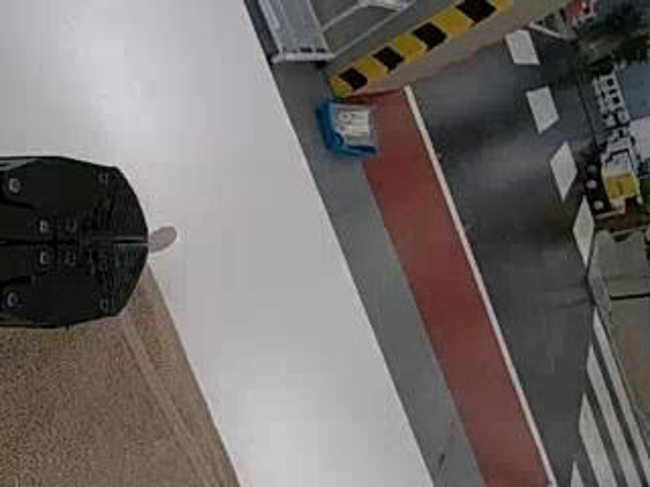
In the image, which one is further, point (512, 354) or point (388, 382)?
point (512, 354)

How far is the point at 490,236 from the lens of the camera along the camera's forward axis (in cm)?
336.2

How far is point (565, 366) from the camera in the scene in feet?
13.539

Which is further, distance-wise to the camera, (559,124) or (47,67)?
(559,124)

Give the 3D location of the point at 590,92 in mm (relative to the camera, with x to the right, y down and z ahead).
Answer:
(6929, -3980, 11939)

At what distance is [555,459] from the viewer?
3.303m

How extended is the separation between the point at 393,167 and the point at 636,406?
5.803 metres

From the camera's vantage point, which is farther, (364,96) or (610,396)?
(610,396)

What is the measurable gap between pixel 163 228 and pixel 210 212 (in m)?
0.044

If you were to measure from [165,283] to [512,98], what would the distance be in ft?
18.426

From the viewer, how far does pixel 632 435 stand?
549.5 cm

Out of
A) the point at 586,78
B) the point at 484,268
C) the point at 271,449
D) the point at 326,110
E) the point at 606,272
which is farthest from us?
the point at 586,78

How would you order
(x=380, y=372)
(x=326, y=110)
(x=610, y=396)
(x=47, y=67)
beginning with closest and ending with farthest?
(x=47, y=67) < (x=380, y=372) < (x=326, y=110) < (x=610, y=396)

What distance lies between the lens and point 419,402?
2.012m

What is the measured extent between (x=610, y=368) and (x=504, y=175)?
3096 mm

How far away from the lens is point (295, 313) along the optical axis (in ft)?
1.238

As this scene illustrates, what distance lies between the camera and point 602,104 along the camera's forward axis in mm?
12757

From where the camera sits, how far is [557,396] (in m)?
3.717

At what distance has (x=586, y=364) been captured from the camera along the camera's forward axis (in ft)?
15.454

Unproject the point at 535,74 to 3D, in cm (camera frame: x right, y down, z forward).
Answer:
(312.7, -254.0, 675.1)

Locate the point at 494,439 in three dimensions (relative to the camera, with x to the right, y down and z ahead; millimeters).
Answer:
(962, 1120, 2572)

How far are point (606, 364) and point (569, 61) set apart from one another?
8.163m

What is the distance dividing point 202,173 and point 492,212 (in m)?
3.531
